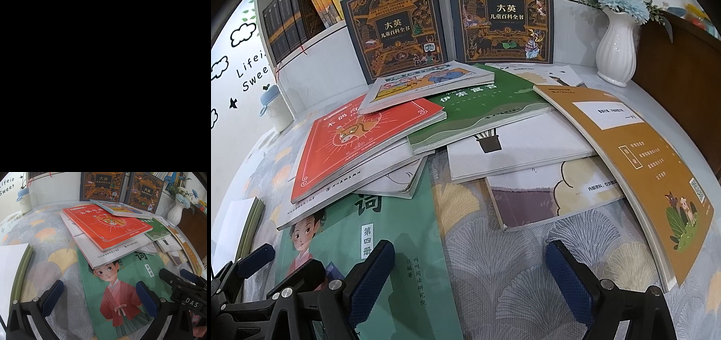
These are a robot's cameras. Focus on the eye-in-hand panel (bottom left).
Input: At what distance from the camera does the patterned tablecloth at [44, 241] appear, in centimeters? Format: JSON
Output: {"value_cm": 14.4}
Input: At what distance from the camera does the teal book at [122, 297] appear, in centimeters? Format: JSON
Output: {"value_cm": 10.2}
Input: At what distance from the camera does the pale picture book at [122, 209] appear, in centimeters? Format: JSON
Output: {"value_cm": 25.5}
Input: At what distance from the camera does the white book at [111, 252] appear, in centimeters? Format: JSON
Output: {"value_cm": 12.5}
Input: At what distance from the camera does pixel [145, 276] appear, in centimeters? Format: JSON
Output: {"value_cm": 12.7}
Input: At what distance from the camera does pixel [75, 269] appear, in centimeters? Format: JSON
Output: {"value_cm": 12.0}
